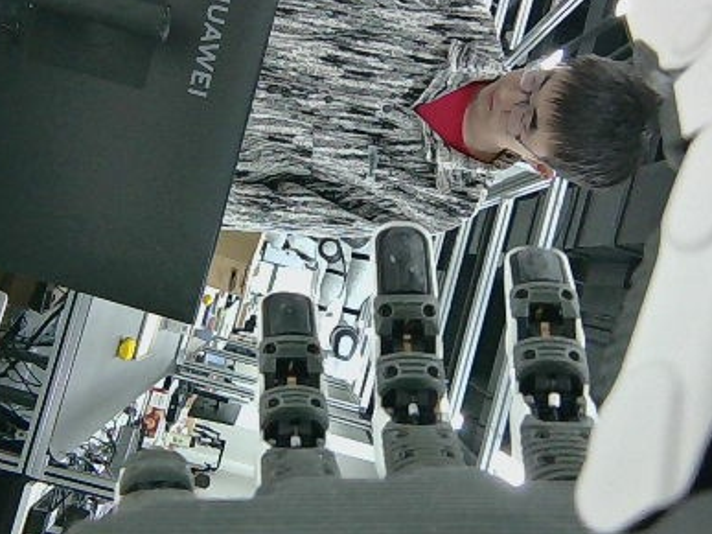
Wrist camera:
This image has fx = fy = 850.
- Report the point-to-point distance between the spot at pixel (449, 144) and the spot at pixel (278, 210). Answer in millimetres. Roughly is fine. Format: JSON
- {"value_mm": 309}
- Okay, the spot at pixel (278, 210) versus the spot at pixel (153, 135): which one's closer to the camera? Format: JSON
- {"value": "spot at pixel (153, 135)"}
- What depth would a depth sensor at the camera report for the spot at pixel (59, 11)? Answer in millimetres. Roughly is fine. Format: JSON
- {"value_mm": 720}
